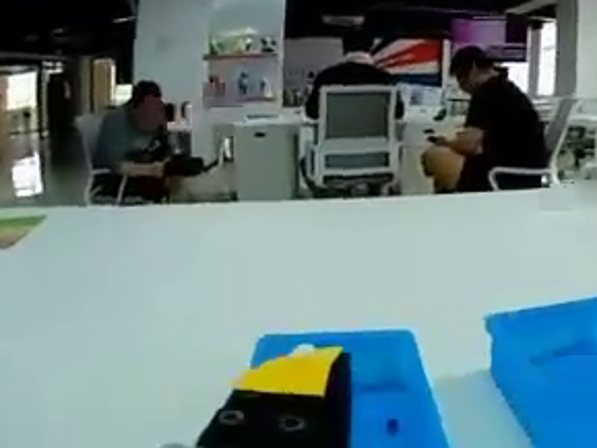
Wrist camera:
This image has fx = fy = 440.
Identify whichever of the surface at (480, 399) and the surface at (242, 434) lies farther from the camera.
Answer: the surface at (480, 399)
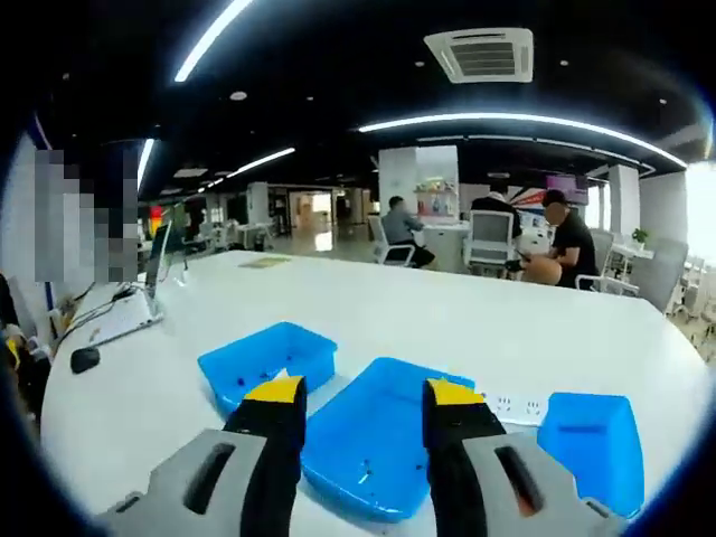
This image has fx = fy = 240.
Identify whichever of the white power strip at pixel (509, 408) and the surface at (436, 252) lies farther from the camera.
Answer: the surface at (436, 252)
